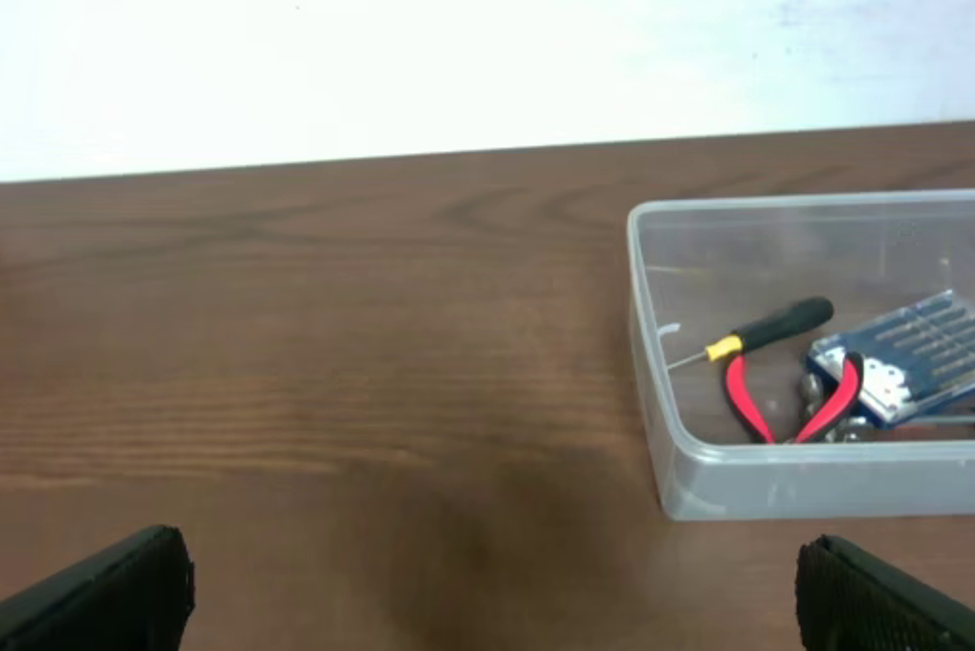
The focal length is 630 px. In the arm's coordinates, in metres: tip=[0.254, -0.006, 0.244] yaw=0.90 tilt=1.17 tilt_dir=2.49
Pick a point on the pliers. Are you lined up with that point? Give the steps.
Pliers: pixel (839, 406)
Spot straight below the gripper: below the picture
Error right in the picture ≈ 0.197 m
Error up in the picture ≈ 0.179 m
Picture right, in the arm's axes = (cos(yaw), sin(yaw)) = (cos(0.90), sin(0.90)) = (0.622, 0.783)
Picture up, in the arm's axes = (-sin(yaw), cos(yaw)) = (-0.783, 0.622)
Move = error right * picture right + error up * picture up = 0.197 * (0.622, 0.783) + 0.179 * (-0.783, 0.622) = (-0.018, 0.266) m
Target = tip + move = (0.254, -0.006) + (-0.018, 0.266) = (0.236, 0.260) m
Distance to move = sqrt((-0.018)^2 + 0.266^2) = 0.267 m
Lined up (within 0.02 m)? 0.267 >= 0.02, so no
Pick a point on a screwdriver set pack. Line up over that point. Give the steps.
Screwdriver set pack: pixel (941, 346)
Spot straight below the gripper: below the picture
Error right in the picture ≈ 0.295 m
Error up in the picture ≈ 0.239 m
Picture right, in the arm's axes = (cos(yaw), sin(yaw)) = (cos(0.90), sin(0.90)) = (0.622, 0.783)
Picture up, in the arm's axes = (-sin(yaw), cos(yaw)) = (-0.783, 0.622)
Move = error right * picture right + error up * picture up = 0.295 * (0.622, 0.783) + 0.239 * (-0.783, 0.622) = (-0.004, 0.380) m
Target = tip + move = (0.254, -0.006) + (-0.004, 0.380) = (0.250, 0.374) m
Distance to move = sqrt((-0.004)^2 + 0.380^2) = 0.380 m
Lined up already (within 0.02 m)? 0.380 >= 0.02, so no
